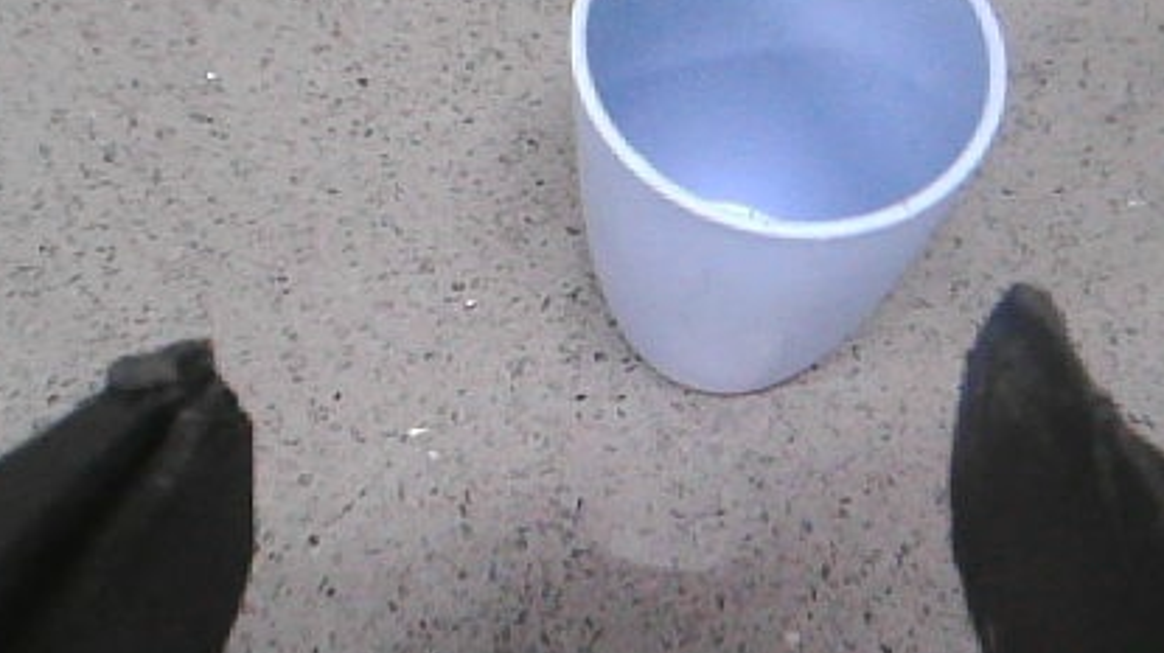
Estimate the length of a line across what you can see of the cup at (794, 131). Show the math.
Physical span ≈ 7.4 cm
Endpoints: (580, 148), (999, 116)
Span in the image = sqrt((999 - 580)^2 + (148 - 116)^2) = 420 px
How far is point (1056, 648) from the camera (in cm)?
9.6
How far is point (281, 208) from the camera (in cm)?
34.1
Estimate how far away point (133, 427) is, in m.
0.092
